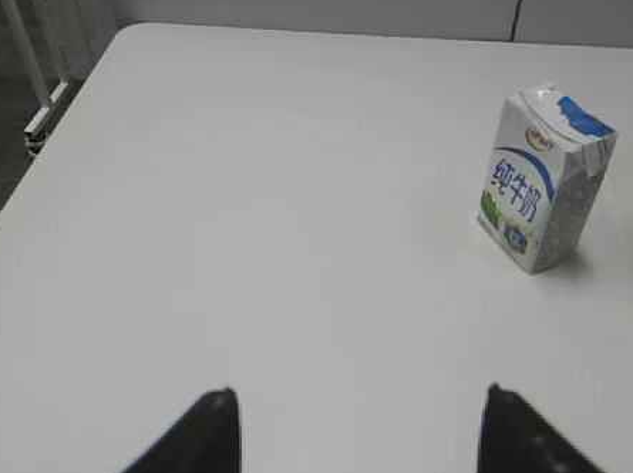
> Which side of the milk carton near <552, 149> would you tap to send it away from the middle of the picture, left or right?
left
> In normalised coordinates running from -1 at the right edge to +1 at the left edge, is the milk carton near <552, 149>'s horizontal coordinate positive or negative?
negative
